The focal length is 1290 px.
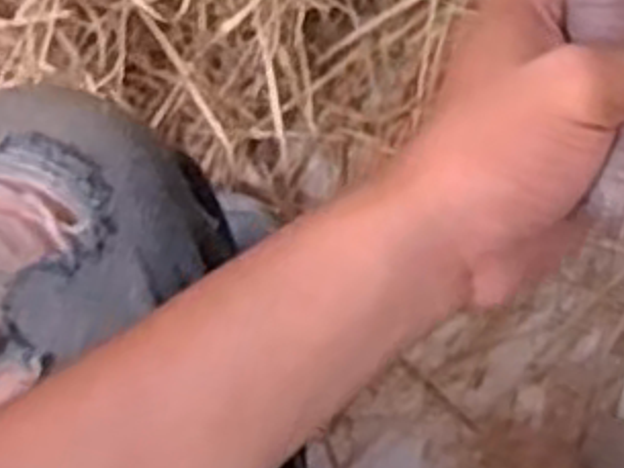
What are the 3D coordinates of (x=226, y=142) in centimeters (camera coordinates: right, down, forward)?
(-5.8, -6.4, 91.4)

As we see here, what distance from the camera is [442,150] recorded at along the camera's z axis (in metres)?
0.376

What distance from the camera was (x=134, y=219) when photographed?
45.5 cm

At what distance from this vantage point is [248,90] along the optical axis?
0.925m

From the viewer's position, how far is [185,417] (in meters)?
0.388

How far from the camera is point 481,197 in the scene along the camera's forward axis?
0.374 meters

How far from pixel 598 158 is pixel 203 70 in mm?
569

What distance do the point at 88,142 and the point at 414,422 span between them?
1.711 ft

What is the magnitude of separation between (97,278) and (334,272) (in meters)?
0.101

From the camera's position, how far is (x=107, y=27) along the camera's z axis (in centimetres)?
82.6

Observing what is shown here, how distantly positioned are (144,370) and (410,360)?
564 mm

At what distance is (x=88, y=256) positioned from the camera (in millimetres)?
446

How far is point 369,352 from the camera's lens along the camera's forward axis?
15.67 inches

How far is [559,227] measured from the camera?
1.267 ft

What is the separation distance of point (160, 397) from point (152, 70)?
1.805 ft

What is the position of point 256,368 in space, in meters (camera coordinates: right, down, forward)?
(-0.015, 0.039, 0.388)

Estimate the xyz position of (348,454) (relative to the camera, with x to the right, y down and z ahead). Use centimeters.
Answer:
(2.8, 15.6, 93.0)
